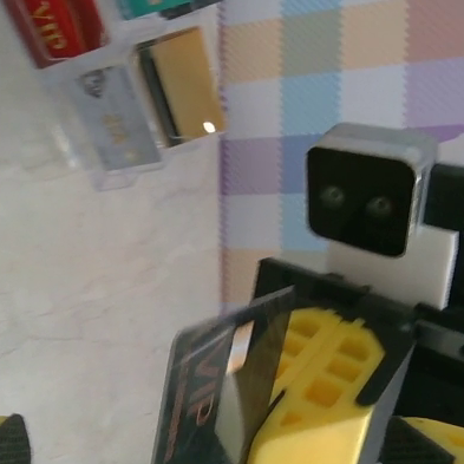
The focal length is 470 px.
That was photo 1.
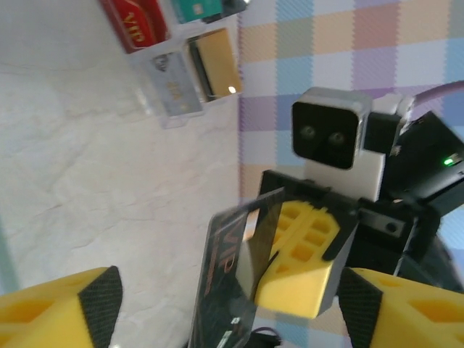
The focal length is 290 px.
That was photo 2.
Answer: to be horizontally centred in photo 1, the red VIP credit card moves right.
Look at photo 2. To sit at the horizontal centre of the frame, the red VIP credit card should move right.
